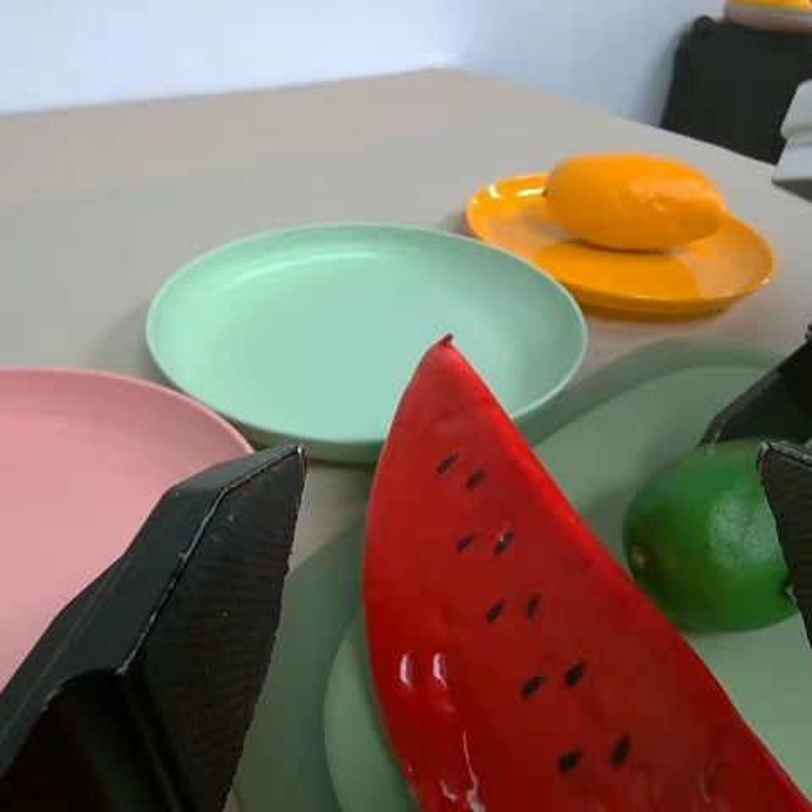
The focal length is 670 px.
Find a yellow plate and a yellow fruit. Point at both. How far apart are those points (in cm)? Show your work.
Yellow plate: pixel (701, 278), depth ≈ 40.7 cm
Yellow fruit: pixel (626, 202), depth ≈ 40.7 cm
Offset across the image ≈ 6.5 cm
Depth offset = 40.7 − 40.7 = 0.0 cm
Straight-line distance = √(offset across the image² + depth offset²) = √(6.5² + 0.0²) = 6.5 cm
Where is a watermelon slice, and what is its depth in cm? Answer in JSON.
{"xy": [538, 689], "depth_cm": 11.7}
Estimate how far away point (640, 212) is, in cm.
40.8
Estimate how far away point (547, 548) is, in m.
0.13
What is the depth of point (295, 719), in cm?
16.5
